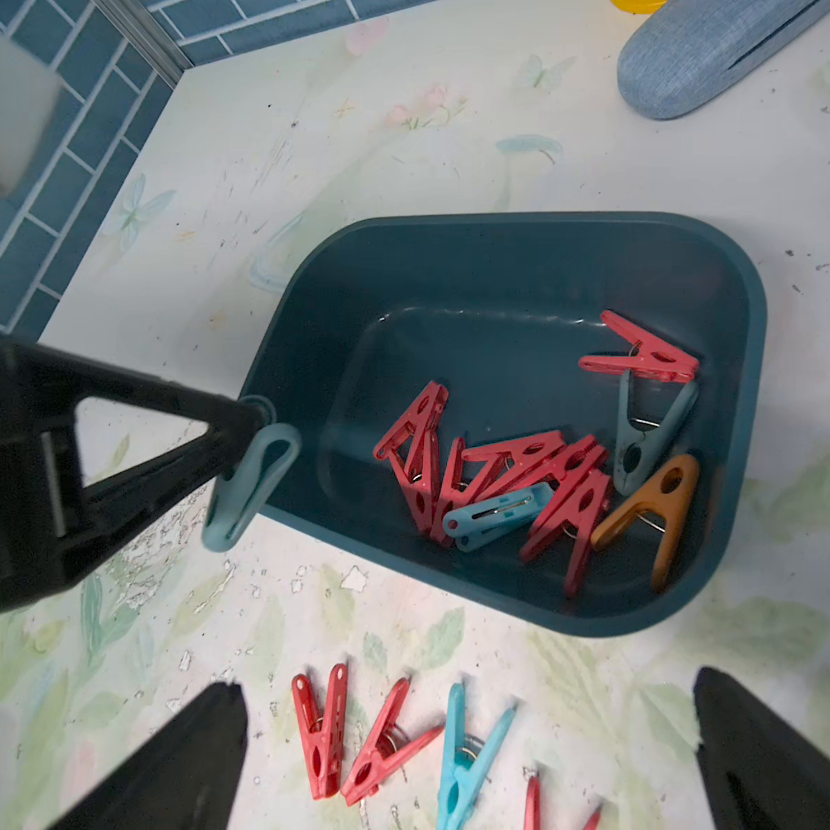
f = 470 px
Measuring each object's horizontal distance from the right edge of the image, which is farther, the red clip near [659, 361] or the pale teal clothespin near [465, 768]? the pale teal clothespin
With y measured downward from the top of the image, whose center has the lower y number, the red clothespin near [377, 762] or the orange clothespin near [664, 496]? the orange clothespin
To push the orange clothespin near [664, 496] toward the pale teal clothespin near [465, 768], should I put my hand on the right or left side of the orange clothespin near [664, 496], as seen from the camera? right
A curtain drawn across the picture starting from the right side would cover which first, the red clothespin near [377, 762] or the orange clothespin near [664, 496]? the orange clothespin
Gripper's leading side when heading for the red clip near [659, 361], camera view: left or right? right
